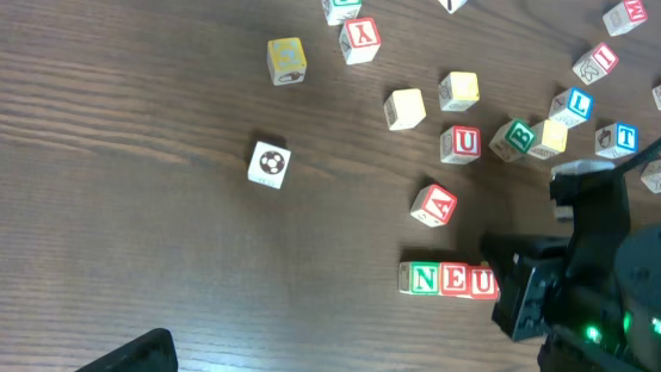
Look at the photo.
Prompt: If a tool sits on the left side of the yellow-faced cube @ (286, 60) in the camera's view and pushes it sideways, will the yellow-faced cube @ (286, 60) move away from the gripper?
Response: no

Prompt: Cutting a strip off one side of this photo to lose the red-faced cube @ (459, 141) but keep the yellow-faced cube @ (286, 60), which side should I cut, left or right?
Response: right

Prompt: If you swept your eyes down from the top edge of the picture, which of the red-faced cube @ (459, 141) or the yellow-faced cube @ (286, 60) would you come to first?
Response: the yellow-faced cube

